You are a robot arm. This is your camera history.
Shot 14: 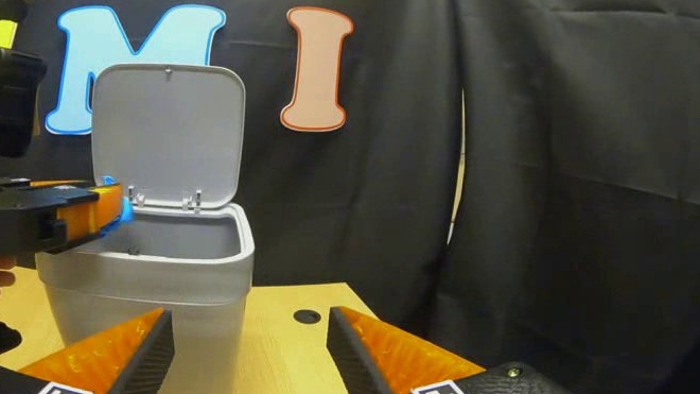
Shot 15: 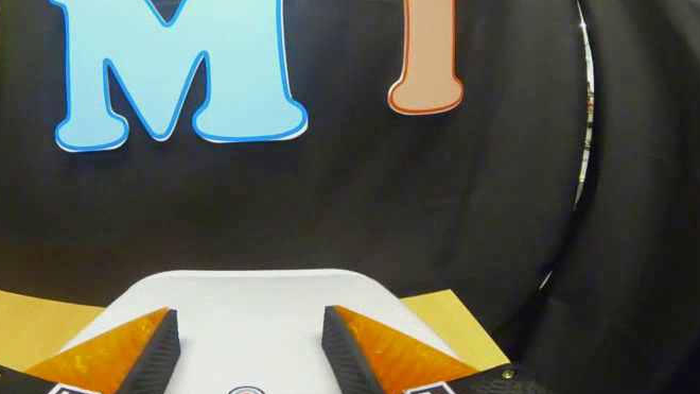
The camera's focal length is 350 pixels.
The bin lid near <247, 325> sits 7.2 inches from the camera.
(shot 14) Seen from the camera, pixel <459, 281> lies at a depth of 31.1 inches.
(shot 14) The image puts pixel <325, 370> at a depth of 17.3 inches.
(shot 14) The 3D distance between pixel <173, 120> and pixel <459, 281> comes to 29.2 inches.
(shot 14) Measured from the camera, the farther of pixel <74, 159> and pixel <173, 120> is pixel <74, 159>.
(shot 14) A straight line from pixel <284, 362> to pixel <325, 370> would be 2.4 inches long.
